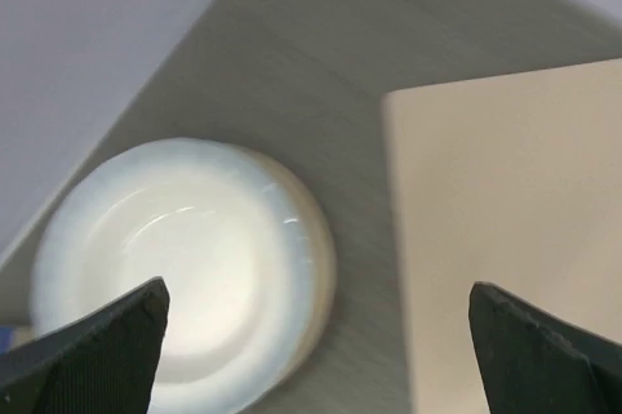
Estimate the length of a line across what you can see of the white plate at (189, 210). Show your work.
True size ≈ 20.9 cm
Opposite edges: (77, 187), (286, 370)
Size in the image = √((286 - 77)² + (370 - 187)²) = 278 px
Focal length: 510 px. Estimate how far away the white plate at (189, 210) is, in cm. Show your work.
Depth = focal length · true size / size in the image = 510 · 20.9 / 278 = 38.3 cm
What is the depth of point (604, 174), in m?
0.378
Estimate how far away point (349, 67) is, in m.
0.431
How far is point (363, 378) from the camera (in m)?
0.383
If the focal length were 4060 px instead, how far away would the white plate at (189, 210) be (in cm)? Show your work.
Depth = focal length · true size / size in the image = 4060 · 20.9 / 278 = 305.2 cm
